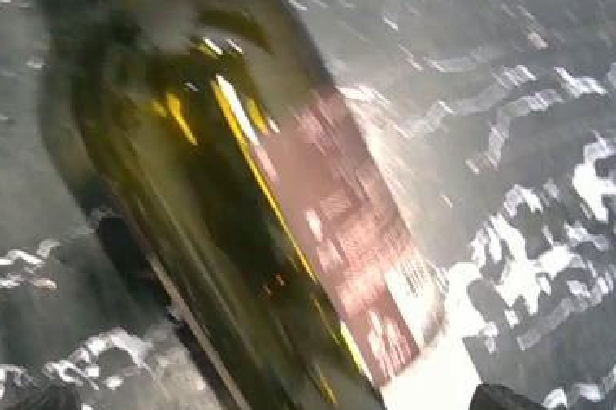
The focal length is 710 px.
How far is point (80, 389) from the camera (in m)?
0.245
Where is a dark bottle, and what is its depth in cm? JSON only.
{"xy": [226, 148], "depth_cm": 18.0}
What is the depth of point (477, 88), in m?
0.282
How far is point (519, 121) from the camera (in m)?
0.291
